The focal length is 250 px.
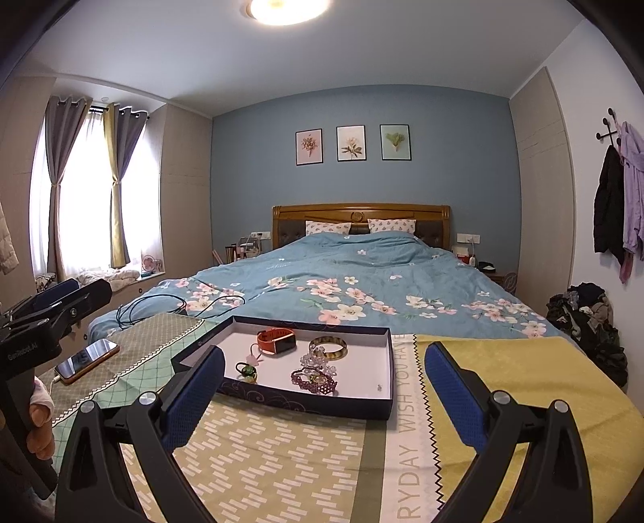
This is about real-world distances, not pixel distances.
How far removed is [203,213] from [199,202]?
0.157 m

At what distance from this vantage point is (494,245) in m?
2.097

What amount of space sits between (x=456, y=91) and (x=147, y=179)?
11.465ft

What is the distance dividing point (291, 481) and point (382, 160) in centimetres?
255.1

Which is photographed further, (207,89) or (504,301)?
(207,89)

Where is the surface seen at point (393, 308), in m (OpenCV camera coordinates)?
(0.234, 0.100, 0.799)

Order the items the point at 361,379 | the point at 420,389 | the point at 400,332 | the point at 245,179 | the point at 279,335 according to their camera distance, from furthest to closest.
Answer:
the point at 245,179 > the point at 400,332 > the point at 279,335 > the point at 361,379 > the point at 420,389

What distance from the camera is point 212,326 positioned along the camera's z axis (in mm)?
481

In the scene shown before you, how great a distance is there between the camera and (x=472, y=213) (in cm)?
210.0

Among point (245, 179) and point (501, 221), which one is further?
point (245, 179)

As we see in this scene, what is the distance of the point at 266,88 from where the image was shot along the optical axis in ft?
6.793

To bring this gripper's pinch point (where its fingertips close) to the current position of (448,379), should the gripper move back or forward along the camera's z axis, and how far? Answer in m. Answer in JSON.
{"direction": "back", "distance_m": 0.044}

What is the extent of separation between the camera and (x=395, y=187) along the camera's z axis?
2261 millimetres

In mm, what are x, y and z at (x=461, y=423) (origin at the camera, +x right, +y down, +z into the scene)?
(51, 54, 69)

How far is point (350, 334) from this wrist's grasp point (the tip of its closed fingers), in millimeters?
300

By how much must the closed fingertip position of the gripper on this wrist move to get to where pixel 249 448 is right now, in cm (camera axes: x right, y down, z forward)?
(-7.5, 13.4, 6.9)

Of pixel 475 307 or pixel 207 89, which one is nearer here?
pixel 475 307

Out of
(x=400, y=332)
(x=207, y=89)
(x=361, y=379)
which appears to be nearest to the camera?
(x=361, y=379)

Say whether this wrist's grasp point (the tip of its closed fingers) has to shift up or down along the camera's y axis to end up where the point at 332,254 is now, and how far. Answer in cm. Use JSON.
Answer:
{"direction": "up", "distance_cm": 19.0}

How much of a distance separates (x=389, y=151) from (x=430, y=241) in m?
0.993

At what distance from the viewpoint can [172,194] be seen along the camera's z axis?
223.3 centimetres

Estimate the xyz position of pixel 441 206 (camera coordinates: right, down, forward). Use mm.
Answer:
(1148, -699, 2132)

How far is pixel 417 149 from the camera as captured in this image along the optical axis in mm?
2105

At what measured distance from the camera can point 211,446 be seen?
19.2cm

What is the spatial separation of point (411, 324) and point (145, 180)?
2895 mm

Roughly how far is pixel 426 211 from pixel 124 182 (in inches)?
123.06

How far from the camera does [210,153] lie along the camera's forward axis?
270.2 centimetres
